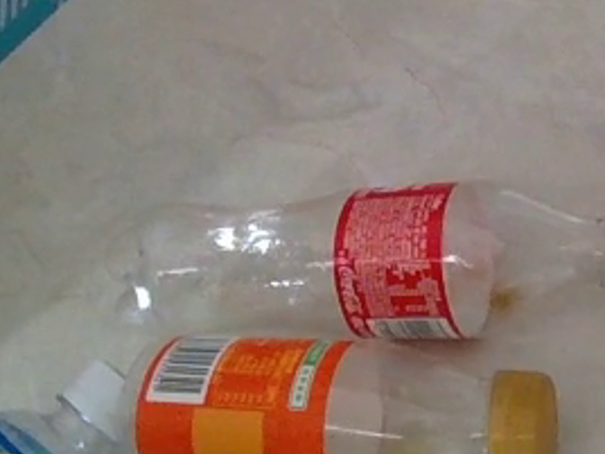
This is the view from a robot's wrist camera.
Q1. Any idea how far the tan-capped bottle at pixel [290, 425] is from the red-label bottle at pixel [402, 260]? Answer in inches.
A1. 2.8 inches

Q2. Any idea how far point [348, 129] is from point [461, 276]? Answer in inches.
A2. 6.4 inches

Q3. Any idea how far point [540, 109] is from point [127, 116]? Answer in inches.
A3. 10.5 inches

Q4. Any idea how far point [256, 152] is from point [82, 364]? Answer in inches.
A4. 5.5 inches

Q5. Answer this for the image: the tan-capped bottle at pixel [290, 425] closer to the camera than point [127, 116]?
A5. yep

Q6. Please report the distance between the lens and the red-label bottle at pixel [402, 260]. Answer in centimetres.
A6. 33.5 centimetres

